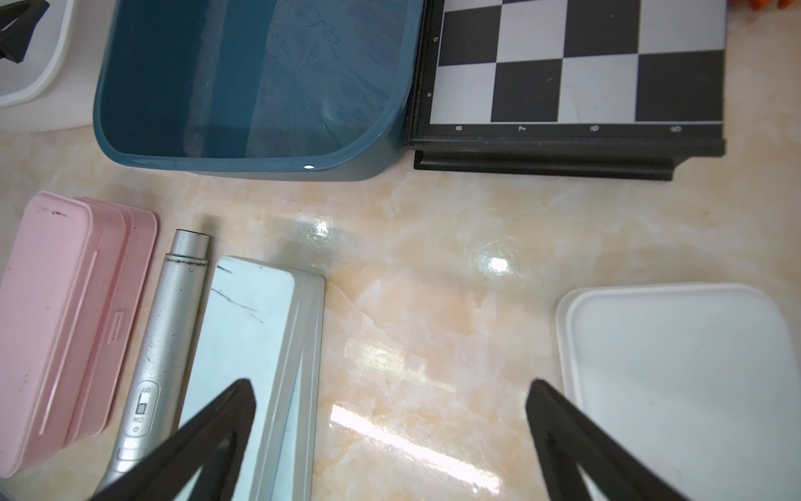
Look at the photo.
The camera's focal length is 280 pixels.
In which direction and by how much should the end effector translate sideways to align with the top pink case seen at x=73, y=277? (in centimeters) left 25.1 cm
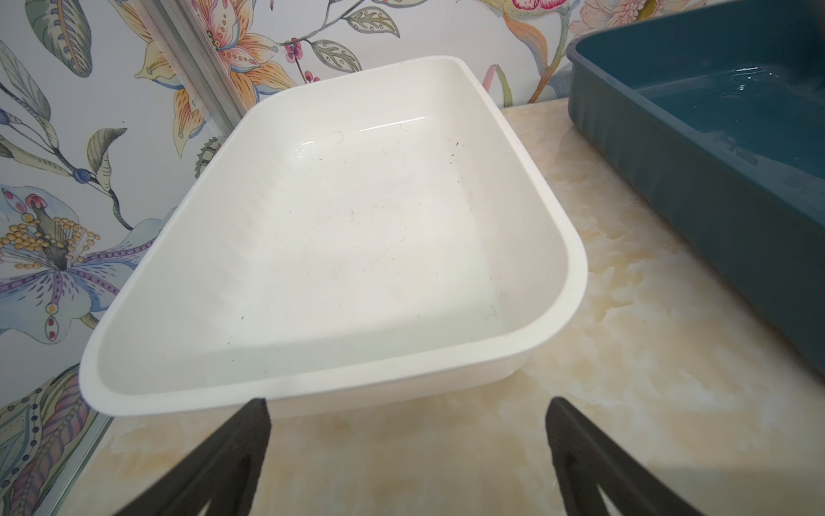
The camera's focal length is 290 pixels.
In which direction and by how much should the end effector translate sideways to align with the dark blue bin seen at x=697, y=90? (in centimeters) right 31.0 cm
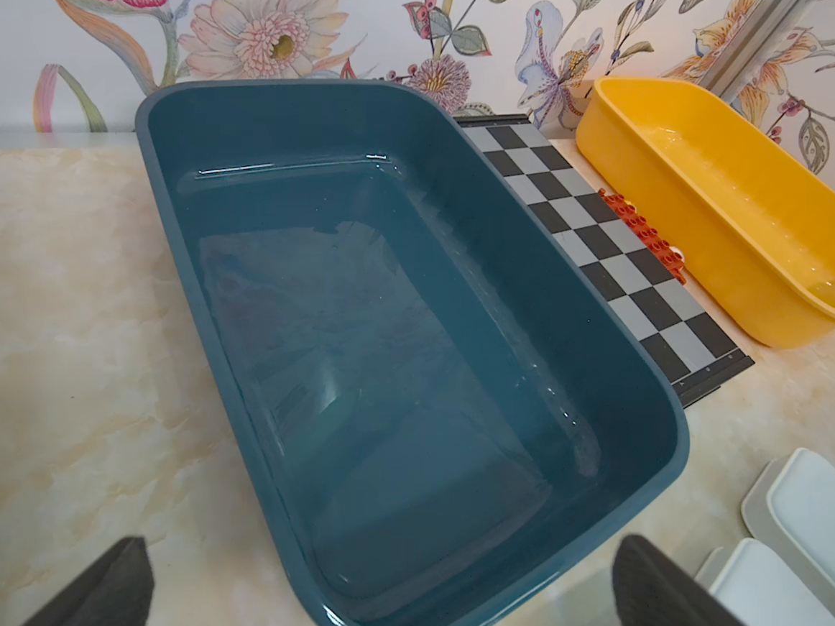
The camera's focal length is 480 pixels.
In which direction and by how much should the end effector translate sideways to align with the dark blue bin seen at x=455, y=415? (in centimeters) right 4.7 cm
